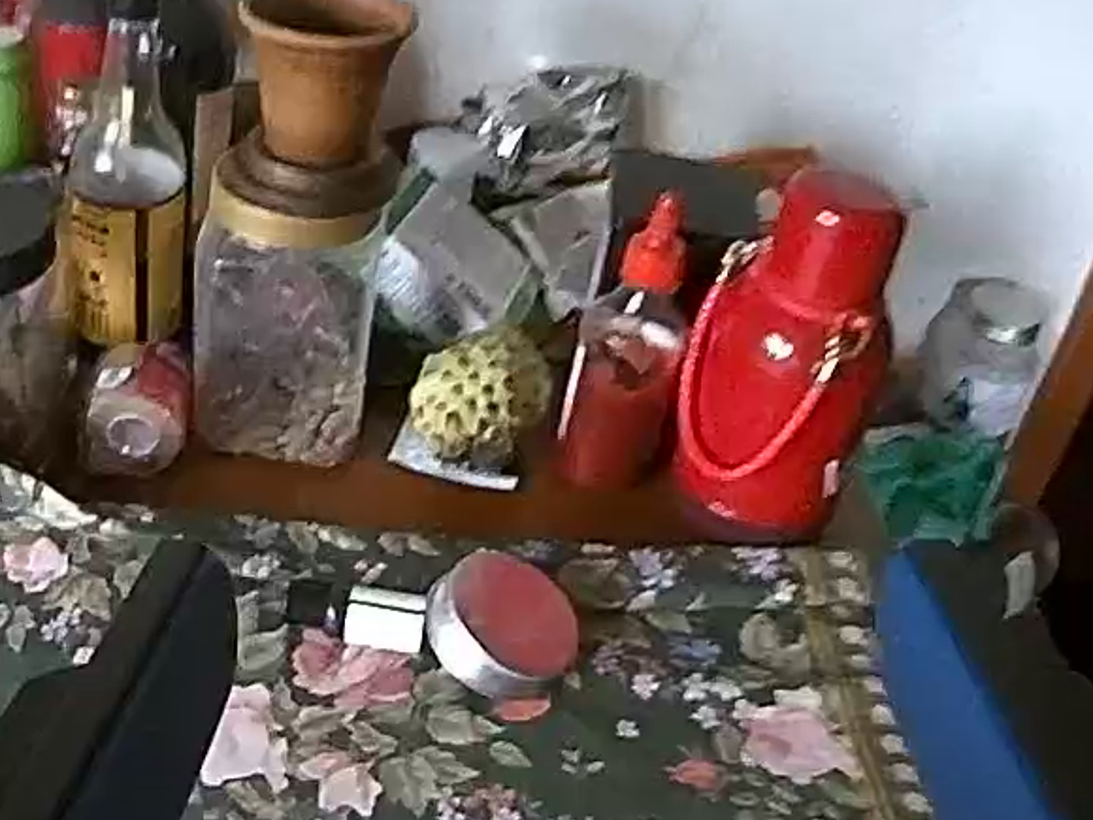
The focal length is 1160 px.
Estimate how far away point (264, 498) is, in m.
0.585
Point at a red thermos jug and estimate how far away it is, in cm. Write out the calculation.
Location: (792, 338)
Edge pixels: (717, 527), (858, 175)
Span in pixels = √((858 - 717)² + (527 - 175)²) = 379 px
Actual span ≈ 20.0 cm
Depth = focal length × actual span / span in pixels = 1160 × 20.0 / 379 = 61.2 cm
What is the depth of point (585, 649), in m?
0.534
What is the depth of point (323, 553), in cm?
54.1
